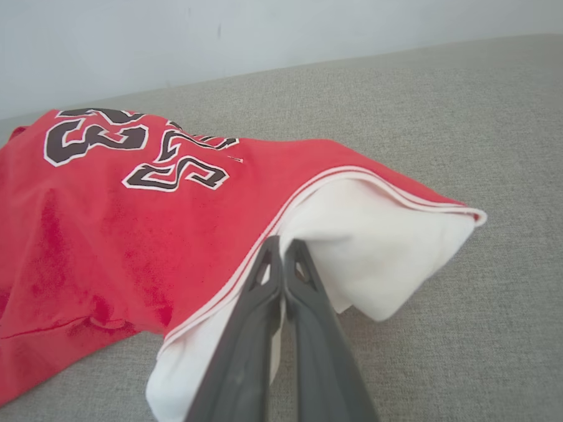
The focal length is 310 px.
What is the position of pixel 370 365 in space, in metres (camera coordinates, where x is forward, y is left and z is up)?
(0.151, -0.046, -0.081)

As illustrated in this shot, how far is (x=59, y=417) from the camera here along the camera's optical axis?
16.8 cm

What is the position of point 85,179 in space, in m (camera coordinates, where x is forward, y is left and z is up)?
(0.212, 0.133, 0.021)

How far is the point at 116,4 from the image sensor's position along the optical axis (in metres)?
0.456

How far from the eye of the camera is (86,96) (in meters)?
0.566

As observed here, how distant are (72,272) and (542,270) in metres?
0.288

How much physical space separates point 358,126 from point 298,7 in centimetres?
28.3

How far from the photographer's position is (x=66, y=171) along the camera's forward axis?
0.716ft

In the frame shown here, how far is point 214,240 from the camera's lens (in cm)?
19.3

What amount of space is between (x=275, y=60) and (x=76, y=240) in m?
0.414

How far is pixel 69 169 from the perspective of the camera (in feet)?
0.717

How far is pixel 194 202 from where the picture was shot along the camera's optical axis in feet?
0.668

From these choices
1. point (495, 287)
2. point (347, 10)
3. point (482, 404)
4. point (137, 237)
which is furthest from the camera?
point (347, 10)

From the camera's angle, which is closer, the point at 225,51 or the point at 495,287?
the point at 495,287

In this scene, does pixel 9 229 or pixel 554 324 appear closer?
pixel 554 324

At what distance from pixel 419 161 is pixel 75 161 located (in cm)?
25.0

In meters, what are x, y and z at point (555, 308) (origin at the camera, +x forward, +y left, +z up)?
(0.150, -0.148, -0.052)

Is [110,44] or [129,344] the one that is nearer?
[129,344]

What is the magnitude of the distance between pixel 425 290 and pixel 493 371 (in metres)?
0.051

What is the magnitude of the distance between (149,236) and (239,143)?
103mm

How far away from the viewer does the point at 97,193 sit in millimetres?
204

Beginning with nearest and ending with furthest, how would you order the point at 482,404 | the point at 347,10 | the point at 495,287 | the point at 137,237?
1. the point at 482,404
2. the point at 495,287
3. the point at 137,237
4. the point at 347,10

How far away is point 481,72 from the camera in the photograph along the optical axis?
28.9 cm
